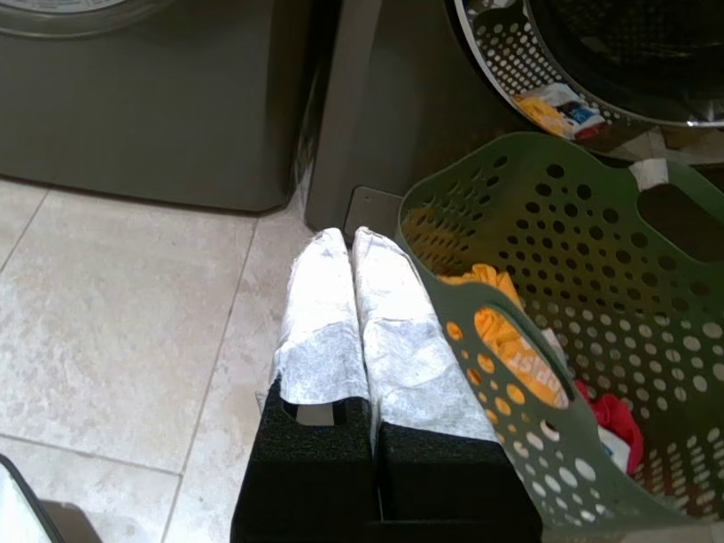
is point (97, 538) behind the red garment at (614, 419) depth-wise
no

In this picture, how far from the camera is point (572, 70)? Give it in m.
Its depth is about 0.603 metres.

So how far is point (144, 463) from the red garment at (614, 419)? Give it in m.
I'd say 0.572 metres.

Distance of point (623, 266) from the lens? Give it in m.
Maybe 0.691 metres.

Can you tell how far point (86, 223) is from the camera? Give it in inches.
Approximately 33.4 inches.

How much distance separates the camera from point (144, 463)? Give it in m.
I'd estimate 0.671 metres.

